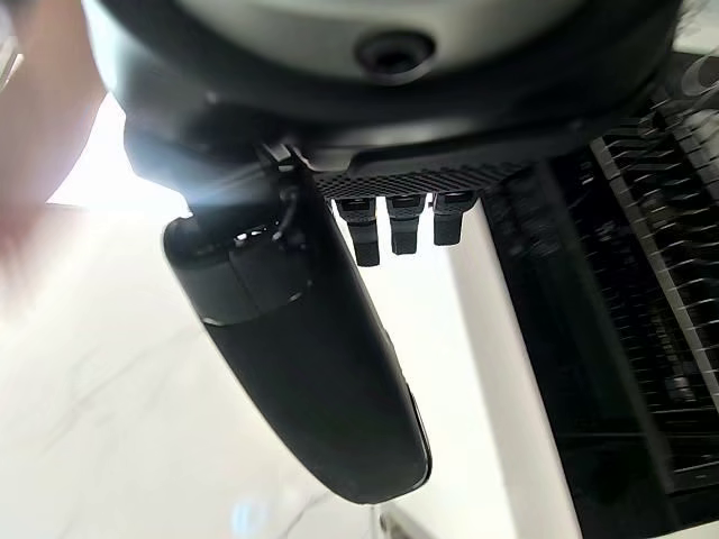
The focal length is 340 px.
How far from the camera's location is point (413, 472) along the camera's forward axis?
3.65 inches

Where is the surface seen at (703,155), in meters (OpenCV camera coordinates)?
(0.383, -0.142, 0.368)

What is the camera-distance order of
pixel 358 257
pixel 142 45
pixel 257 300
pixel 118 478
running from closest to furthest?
pixel 142 45, pixel 257 300, pixel 358 257, pixel 118 478

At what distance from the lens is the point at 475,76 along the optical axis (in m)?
0.044

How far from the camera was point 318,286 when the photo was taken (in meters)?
0.064

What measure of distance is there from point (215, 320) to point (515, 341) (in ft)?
0.781

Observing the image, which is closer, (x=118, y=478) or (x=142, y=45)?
(x=142, y=45)

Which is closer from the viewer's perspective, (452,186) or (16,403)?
(452,186)

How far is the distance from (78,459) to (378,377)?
0.794 metres

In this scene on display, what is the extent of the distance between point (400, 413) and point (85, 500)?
78.5cm

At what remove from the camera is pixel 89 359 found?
2.192ft

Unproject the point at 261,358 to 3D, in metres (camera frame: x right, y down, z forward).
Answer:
(-0.020, 0.015, 0.067)

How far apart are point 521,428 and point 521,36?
0.804 ft

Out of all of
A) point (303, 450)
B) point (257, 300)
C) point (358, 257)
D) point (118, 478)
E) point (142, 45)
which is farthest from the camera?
point (118, 478)

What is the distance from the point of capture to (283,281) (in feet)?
0.198

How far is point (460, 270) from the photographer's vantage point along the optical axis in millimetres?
261

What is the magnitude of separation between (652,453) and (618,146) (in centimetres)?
32.4

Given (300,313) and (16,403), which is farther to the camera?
(16,403)

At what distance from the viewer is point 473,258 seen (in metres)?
0.265

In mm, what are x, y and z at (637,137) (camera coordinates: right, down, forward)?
(324, -170, 389)

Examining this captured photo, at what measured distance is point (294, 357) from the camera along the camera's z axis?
6.8 centimetres

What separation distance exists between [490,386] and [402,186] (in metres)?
0.194

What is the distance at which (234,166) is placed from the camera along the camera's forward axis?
5.4 centimetres
